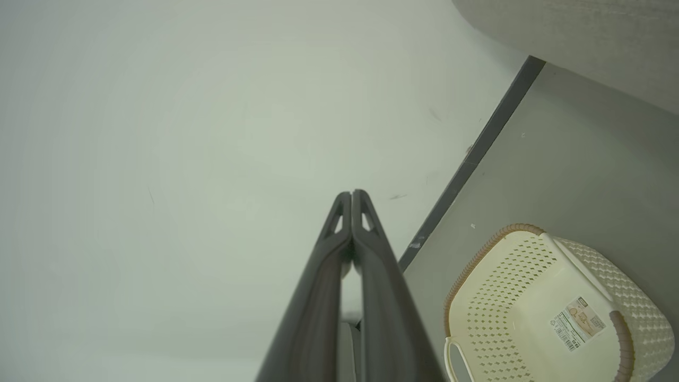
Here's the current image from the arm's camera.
1. What depth would a depth sensor at the camera report for the surface at x=106, y=170 in centimetres?
54.0
2. In three-dimensional space, how far apart are the surface at x=474, y=217 and the surface at x=505, y=142 in centimetres?
18.6
3. Camera distance of the surface at x=226, y=156 in centimetres?
58.6
4. Is the surface at x=180, y=76 nearer the camera than the surface at x=505, y=142, or is it the reverse?
surface at x=180, y=76
5. Estimate the camera's range to the surface at x=388, y=115. (in centimetres)
57.9
